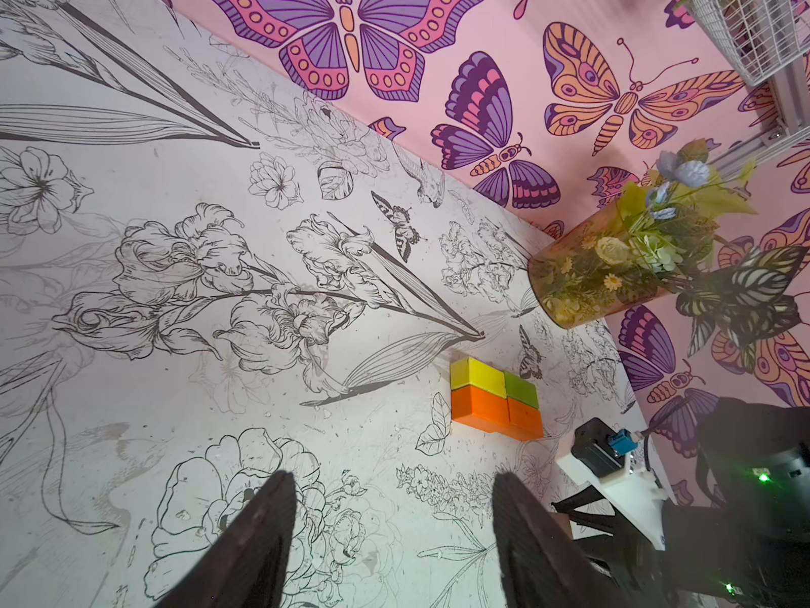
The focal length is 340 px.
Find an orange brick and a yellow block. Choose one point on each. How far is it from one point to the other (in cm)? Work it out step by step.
Orange brick: pixel (479, 408), depth ≈ 35.0 cm
Yellow block: pixel (469, 372), depth ≈ 36.6 cm
Difference in the image plane ≈ 3.2 cm
Depth difference = 36.6 - 35.0 = 1.6 cm
Total distance = √(difference in the image plane² + depth difference²) = √(3.2² + 1.6²) = 3.6 cm
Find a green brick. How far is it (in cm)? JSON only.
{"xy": [519, 389], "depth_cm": 40.9}
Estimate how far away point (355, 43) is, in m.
0.433
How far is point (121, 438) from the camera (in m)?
0.197
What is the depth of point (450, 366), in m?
0.393
